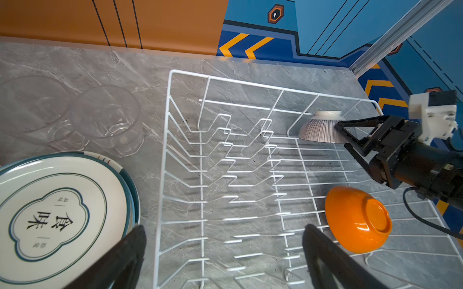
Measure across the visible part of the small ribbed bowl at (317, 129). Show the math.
Physical size ≈ 5.9 cm
Opposite edges: (323, 111), (323, 142)
Apparent size = 142 − 111 = 31 px
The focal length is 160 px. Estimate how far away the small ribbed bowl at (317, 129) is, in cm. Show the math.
Distance = focal length × physical size ÷ apparent size = 160 × 5.9 ÷ 31 = 30.5 cm
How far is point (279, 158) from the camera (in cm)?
37.7
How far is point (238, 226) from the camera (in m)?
0.294
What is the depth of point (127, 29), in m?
0.384
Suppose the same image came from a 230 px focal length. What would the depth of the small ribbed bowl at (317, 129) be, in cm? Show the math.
Distance = focal length × physical size ÷ apparent size = 230 × 5.9 ÷ 31 = 43.8 cm
